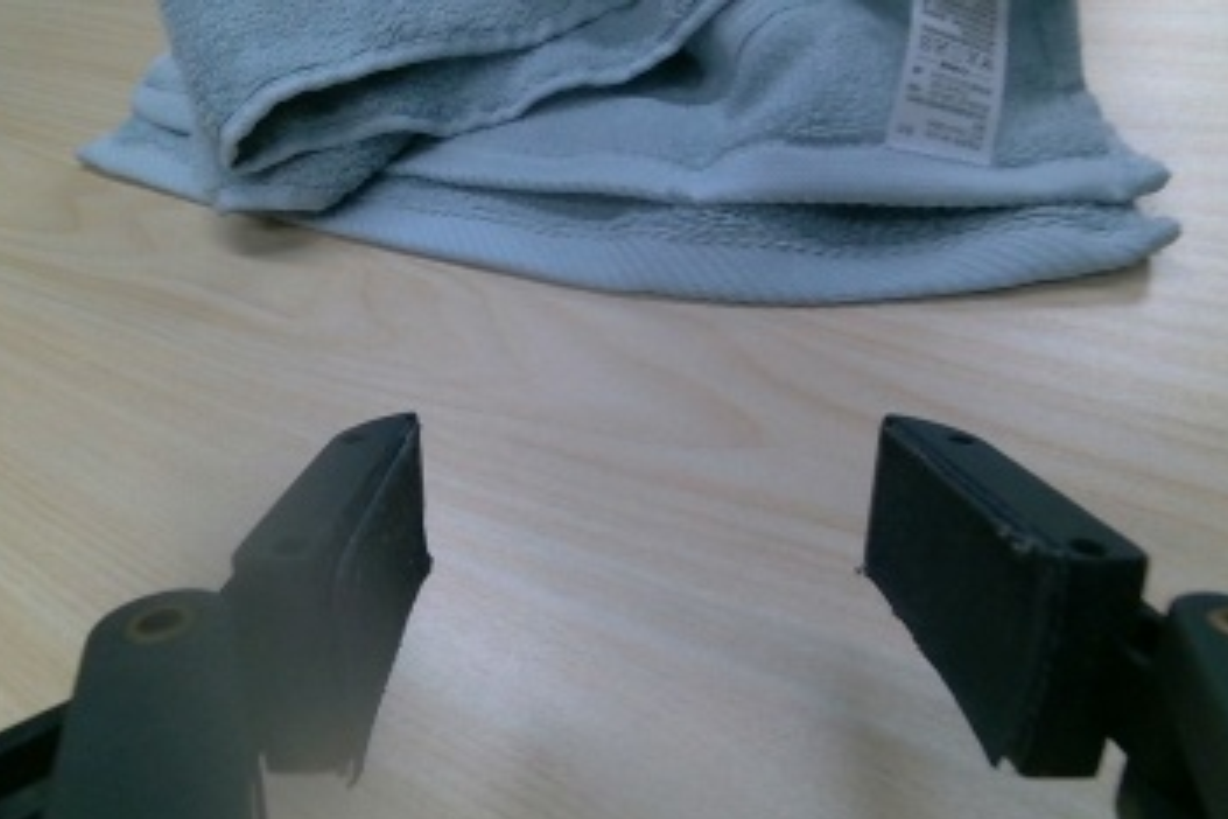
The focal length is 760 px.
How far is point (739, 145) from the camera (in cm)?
18.6
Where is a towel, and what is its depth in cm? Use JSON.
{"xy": [662, 159], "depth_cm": 19.8}
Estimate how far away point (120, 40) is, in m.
0.359
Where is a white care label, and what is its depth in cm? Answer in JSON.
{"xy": [946, 71], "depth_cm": 17.7}
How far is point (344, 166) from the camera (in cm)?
22.2
